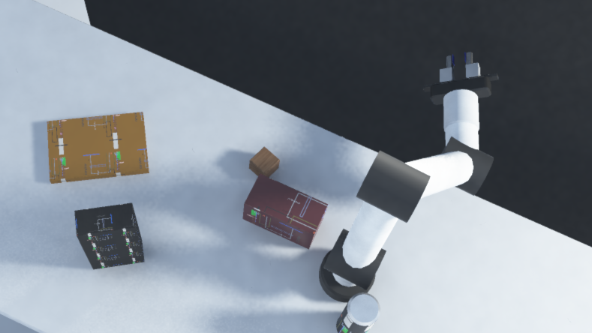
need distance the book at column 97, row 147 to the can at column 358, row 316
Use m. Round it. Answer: 0.6
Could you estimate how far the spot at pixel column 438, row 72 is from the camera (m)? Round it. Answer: 1.6
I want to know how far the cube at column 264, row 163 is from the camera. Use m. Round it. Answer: 1.4
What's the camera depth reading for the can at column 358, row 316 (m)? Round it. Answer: 1.2
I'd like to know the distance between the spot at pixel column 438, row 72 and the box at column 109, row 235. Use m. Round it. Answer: 0.8
